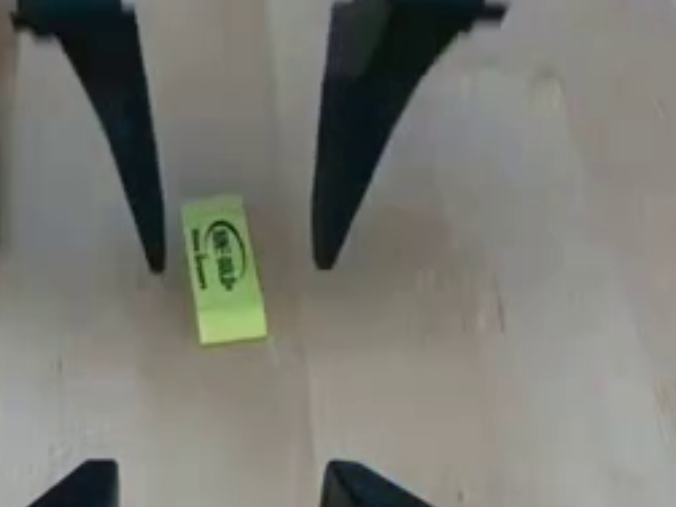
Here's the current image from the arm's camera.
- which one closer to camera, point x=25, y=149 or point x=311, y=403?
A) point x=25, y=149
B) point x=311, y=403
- B
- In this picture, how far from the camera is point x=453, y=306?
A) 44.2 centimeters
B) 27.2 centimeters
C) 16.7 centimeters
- B
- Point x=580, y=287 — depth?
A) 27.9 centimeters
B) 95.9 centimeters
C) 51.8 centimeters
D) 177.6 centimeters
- A
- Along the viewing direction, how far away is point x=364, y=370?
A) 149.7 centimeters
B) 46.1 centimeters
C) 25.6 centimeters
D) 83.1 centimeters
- C
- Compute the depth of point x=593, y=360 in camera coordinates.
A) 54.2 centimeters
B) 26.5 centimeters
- B
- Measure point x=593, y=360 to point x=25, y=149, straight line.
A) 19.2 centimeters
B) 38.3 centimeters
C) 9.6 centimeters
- A
